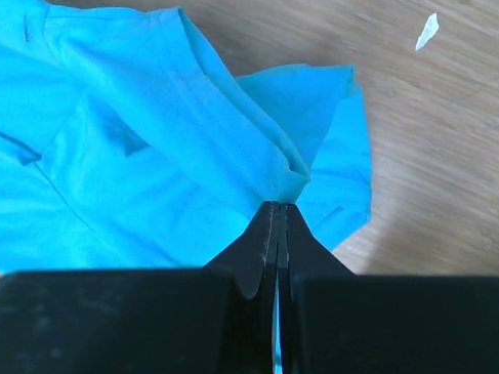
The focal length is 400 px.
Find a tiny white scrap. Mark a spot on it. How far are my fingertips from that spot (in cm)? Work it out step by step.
Where the fingertips would meet: at (278, 211), depth ≈ 14.9 cm
Tiny white scrap: at (431, 27), depth ≈ 30.1 cm
Forward = object depth - fingertip depth = 30.1 - 14.9 = 15.2 cm
Right of the fingertips ≈ 11.2 cm
Down from the fingertips ≈ -12.0 cm
Distance = sqrt(forward^2 + right^2 + down^2) = sqrt(15.2^2 + 11.2^2 + (-12.0)^2) = 22.4 cm
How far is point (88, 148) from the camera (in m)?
0.307
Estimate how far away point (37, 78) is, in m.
0.310
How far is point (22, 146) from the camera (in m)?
0.317
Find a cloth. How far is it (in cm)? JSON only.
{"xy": [115, 148], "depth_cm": 30.5}
